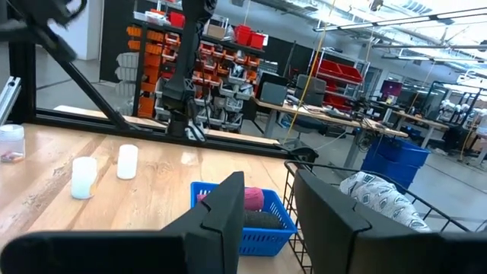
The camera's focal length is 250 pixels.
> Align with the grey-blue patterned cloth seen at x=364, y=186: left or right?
Right.
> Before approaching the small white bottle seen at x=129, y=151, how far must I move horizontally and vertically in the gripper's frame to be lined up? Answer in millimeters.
Left by 234 mm, down by 131 mm.
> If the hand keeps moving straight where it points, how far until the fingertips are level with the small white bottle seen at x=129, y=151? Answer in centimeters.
33 cm.
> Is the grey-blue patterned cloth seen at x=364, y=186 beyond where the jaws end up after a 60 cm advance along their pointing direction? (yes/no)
No.
